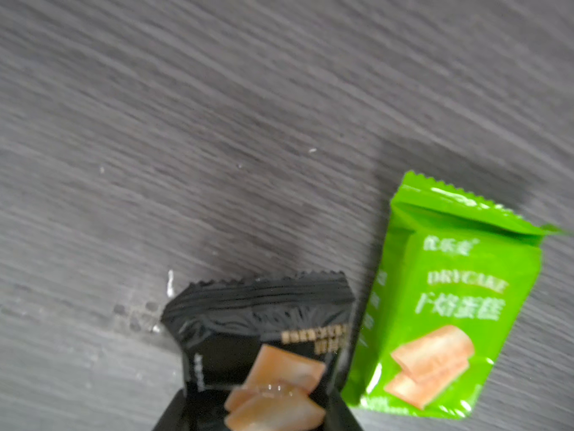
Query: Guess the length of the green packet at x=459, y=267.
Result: 7.3 cm
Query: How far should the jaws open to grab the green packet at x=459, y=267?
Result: 4.5 cm
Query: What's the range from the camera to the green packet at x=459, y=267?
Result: 8.5 cm
